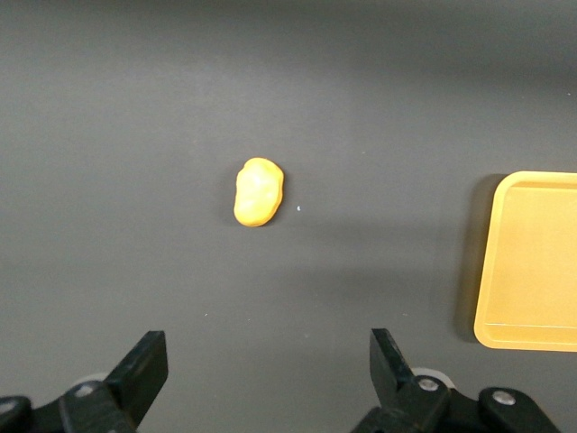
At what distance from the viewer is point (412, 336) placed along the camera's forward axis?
1.800 ft

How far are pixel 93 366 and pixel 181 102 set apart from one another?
445mm

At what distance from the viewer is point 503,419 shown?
8.9 centimetres

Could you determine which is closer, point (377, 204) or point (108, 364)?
point (377, 204)

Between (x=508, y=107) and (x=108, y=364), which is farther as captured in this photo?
(x=108, y=364)

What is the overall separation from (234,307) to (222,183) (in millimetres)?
192

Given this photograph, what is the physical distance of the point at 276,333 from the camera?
55.0cm

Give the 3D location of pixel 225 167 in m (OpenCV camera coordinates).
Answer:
(-0.094, -0.076, 0.503)

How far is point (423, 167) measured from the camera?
1.636 ft

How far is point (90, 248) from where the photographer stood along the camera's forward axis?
1.730 feet

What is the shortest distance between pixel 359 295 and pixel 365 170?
19.1 centimetres

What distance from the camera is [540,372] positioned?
1.830 feet

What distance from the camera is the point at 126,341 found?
0.56 m

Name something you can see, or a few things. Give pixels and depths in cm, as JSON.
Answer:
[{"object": "potato", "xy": [258, 191], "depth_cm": 45.6}, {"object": "tray", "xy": [536, 262], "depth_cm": 51.7}]

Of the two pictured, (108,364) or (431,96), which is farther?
(108,364)

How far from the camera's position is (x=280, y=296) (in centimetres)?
53.9

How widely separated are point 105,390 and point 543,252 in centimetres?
59.3

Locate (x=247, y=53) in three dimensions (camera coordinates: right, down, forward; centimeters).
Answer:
(-6.0, -22.7, 47.3)
